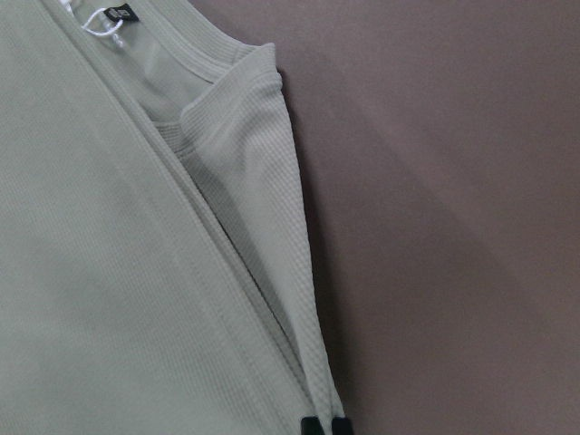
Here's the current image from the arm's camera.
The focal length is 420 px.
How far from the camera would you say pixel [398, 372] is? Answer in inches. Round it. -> 8 inches
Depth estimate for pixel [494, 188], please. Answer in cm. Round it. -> 20 centimeters
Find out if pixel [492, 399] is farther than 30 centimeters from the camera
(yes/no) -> no
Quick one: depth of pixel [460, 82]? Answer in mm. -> 202 millimeters
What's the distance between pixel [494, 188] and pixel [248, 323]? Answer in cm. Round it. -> 13 centimeters
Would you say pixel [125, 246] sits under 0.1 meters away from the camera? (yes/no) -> no
